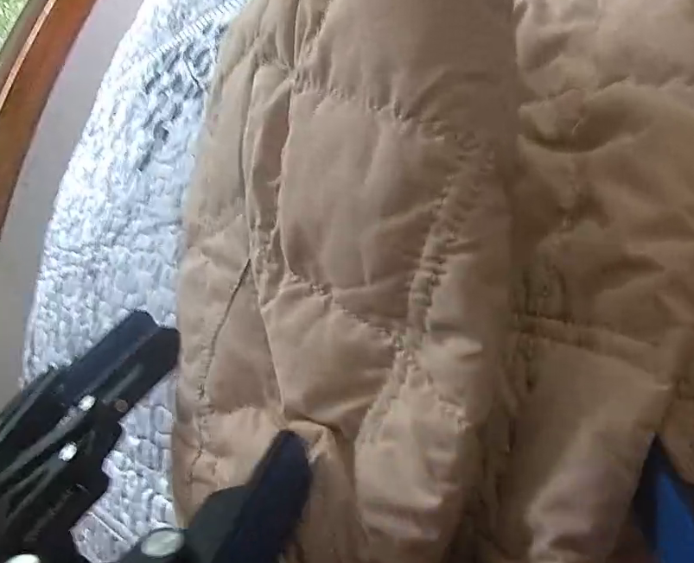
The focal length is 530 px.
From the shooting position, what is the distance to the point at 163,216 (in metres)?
0.432

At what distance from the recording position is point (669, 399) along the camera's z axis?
3.44 inches

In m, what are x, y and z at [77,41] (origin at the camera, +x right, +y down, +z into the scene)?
(-0.844, -0.701, 1.322)

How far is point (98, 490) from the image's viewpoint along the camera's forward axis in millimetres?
156

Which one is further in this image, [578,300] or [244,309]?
[244,309]

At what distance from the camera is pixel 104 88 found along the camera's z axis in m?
0.730

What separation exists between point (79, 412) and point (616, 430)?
0.177 m

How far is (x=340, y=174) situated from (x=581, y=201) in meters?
0.055

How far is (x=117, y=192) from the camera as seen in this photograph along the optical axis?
535mm

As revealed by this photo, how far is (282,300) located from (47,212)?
145.7cm

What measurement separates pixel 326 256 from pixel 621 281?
64 millimetres

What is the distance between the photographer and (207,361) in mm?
166

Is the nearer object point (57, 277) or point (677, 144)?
point (677, 144)

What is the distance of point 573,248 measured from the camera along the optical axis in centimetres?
10.9

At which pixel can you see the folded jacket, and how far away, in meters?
(466,257), 0.096 meters

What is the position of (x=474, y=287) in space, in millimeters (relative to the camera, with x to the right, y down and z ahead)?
(23, 1, 95)

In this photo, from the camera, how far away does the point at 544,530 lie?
88mm
